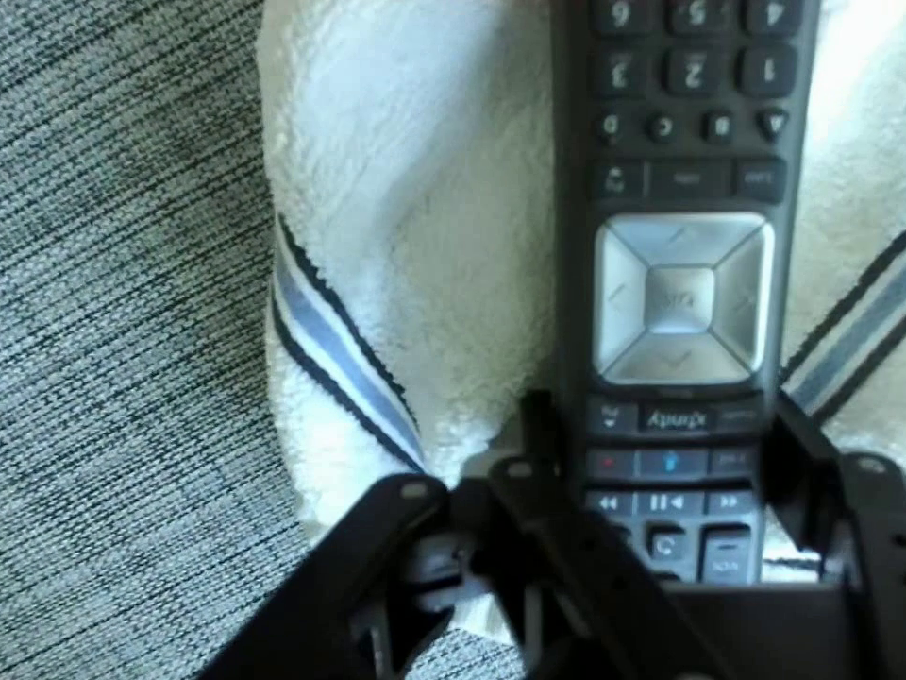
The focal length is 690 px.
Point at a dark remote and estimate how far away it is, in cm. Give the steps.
Location: (682, 72)
Edge pixels: (557, 292), (785, 292)
Size in the image = 785 - 557 = 228 px
Physical size ~ 4.4 cm
Distance = focal length * physical size / size in the image = 690 * 4.4 / 228 = 13.3 cm
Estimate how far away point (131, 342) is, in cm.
20.1
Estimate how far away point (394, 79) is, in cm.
14.4
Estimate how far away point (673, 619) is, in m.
0.078
